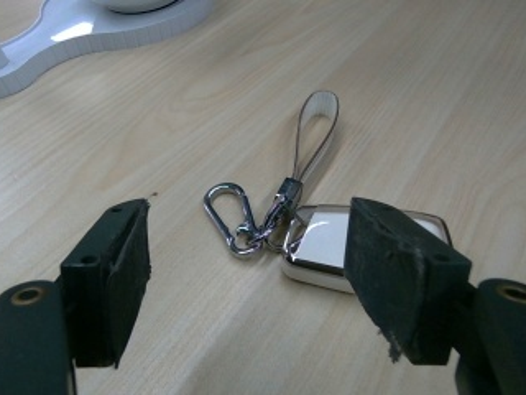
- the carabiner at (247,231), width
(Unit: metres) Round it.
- About 0.02 m.
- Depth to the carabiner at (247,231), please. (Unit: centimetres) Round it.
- Roughly 17 cm.
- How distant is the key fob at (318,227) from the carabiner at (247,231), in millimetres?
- My estimate is 32 mm.
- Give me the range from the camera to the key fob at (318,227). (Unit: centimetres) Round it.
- The camera is 16 cm from the key fob at (318,227).
